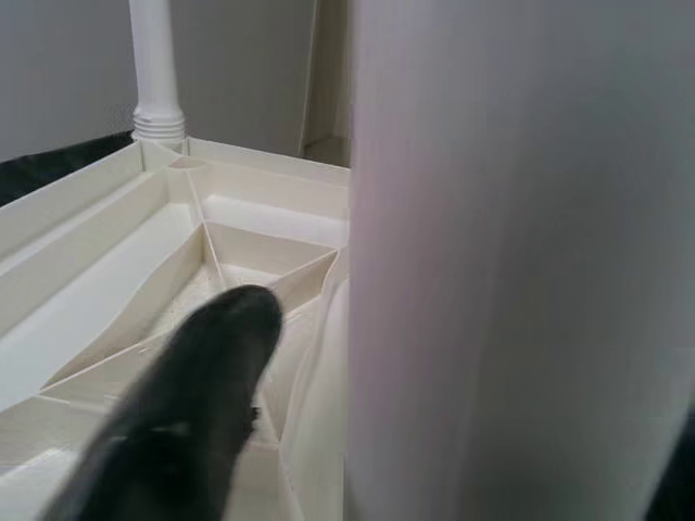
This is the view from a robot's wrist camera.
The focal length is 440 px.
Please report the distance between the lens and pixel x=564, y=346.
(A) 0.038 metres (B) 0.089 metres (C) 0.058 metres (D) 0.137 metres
(C)
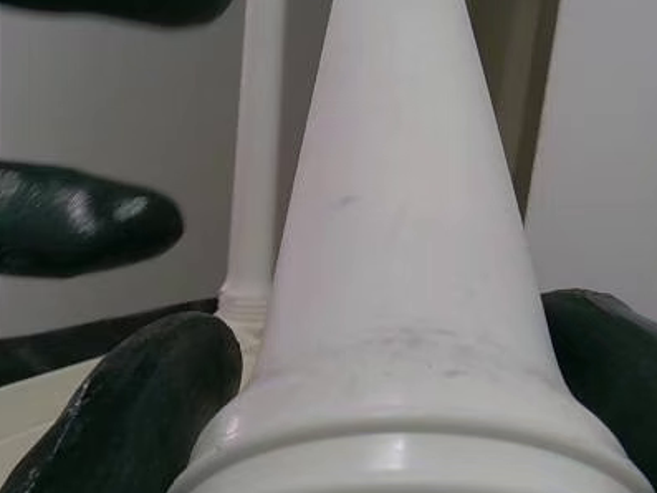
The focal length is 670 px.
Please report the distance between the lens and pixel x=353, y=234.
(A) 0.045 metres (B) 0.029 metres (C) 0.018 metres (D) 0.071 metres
(D)
